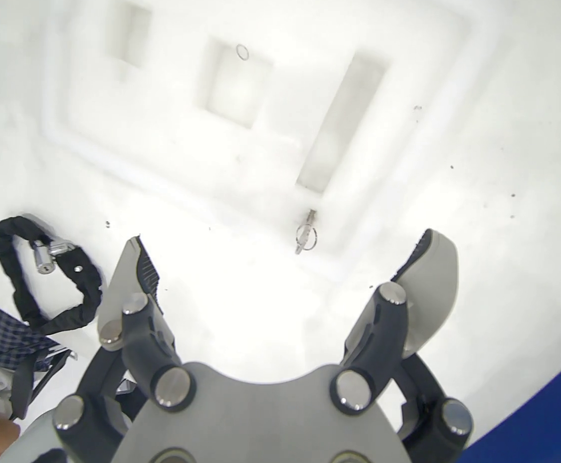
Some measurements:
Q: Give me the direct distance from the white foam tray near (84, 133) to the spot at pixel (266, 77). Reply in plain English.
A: In the real scene, the white foam tray near (84, 133) and the spot at pixel (266, 77) are separated by 17.0 centimeters, point to point.
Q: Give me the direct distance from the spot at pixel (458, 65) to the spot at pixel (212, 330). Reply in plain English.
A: In the real scene, the spot at pixel (458, 65) and the spot at pixel (212, 330) are separated by 35.3 centimeters, point to point.
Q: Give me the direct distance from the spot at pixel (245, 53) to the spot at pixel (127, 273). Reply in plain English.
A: In the real scene, the spot at pixel (245, 53) and the spot at pixel (127, 273) are separated by 16.0 centimeters, point to point.
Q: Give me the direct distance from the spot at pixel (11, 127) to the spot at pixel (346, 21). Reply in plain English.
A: In the real scene, the spot at pixel (11, 127) and the spot at pixel (346, 21) are separated by 36.9 centimeters, point to point.
